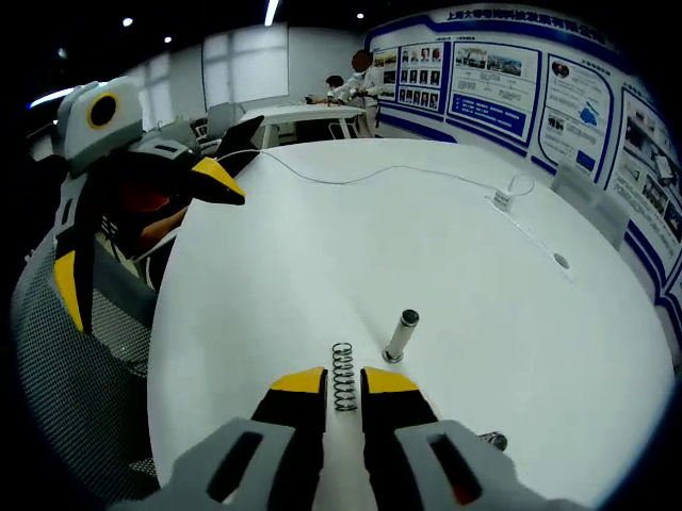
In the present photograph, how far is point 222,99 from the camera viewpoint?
2.779m

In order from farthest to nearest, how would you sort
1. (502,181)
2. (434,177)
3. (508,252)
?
(502,181) > (434,177) > (508,252)

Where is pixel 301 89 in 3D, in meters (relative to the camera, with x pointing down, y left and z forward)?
(-3.242, 0.827, 3.226)

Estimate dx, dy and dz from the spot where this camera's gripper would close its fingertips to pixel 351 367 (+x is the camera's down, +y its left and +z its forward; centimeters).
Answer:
(1.8, 0.0, 3.3)

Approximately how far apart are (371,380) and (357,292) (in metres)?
0.125

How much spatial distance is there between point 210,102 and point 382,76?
10.221ft

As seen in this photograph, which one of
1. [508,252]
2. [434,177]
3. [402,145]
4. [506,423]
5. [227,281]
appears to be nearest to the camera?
[506,423]

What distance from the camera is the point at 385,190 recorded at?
382 mm

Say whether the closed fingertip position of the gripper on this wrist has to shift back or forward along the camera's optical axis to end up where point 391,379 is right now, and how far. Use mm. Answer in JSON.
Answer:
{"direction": "back", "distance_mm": 38}

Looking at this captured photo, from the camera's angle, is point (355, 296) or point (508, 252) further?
point (508, 252)

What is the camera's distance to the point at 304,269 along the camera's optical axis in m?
0.234

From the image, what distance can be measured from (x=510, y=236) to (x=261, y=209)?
1.342 ft

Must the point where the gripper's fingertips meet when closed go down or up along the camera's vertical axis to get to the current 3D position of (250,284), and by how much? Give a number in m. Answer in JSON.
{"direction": "up", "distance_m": 0.039}

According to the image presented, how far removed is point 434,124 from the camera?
2.412 metres

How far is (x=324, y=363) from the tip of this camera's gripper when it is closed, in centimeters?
4.4

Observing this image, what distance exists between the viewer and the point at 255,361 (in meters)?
0.158

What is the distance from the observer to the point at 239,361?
156 mm

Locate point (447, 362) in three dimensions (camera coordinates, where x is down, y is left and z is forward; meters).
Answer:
(0.083, -0.085, 0.160)

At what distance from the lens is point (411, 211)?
0.329 meters

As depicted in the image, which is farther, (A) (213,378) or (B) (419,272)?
(B) (419,272)

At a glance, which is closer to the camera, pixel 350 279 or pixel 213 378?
pixel 213 378

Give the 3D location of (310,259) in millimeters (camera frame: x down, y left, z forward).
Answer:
(-4, 38, 245)

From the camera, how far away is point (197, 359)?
0.151 m

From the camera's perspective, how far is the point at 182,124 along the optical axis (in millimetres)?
1377

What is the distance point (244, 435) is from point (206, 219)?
0.346m

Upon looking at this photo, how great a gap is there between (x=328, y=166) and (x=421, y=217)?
0.838ft

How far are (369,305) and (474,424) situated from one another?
14.4cm
